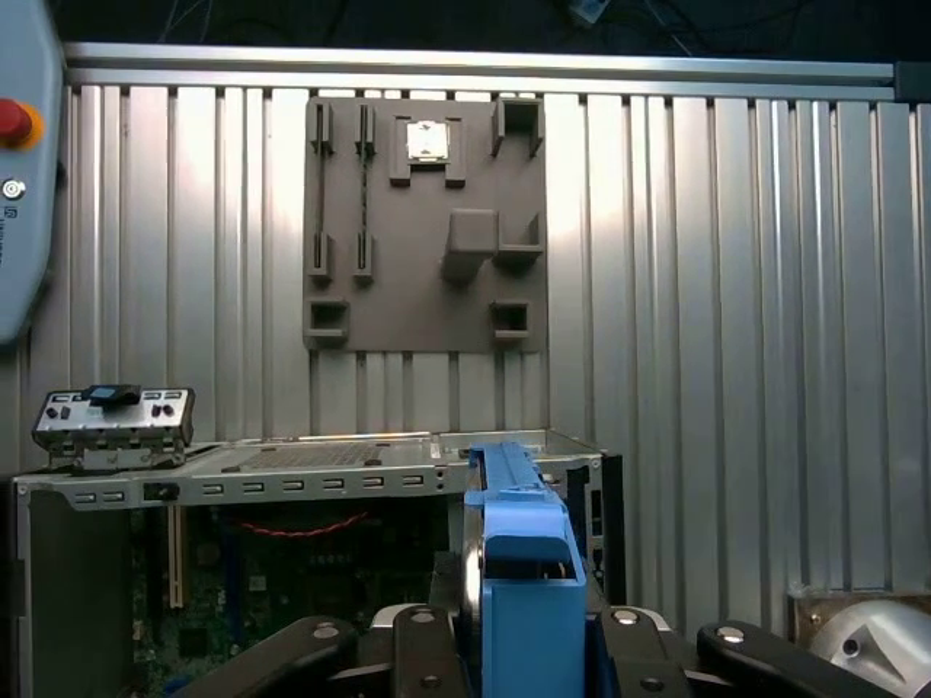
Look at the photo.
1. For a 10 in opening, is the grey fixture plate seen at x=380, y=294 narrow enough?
yes
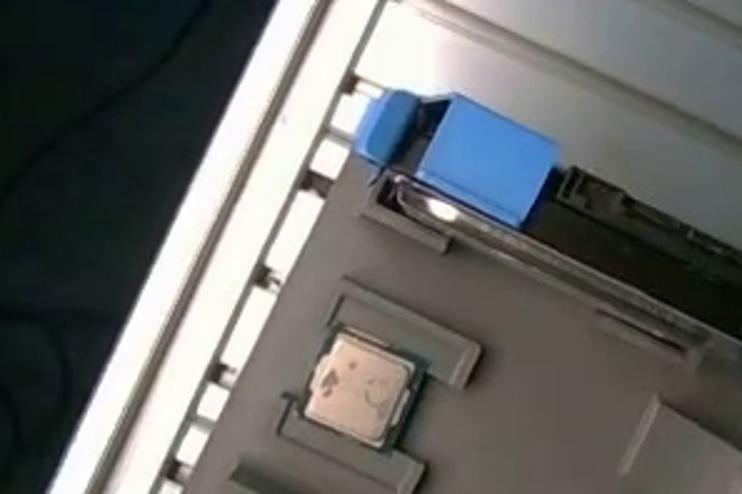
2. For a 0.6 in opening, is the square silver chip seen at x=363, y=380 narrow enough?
no
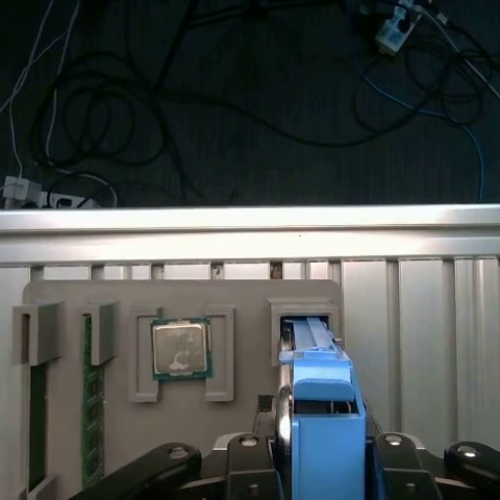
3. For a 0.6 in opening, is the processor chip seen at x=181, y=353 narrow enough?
no
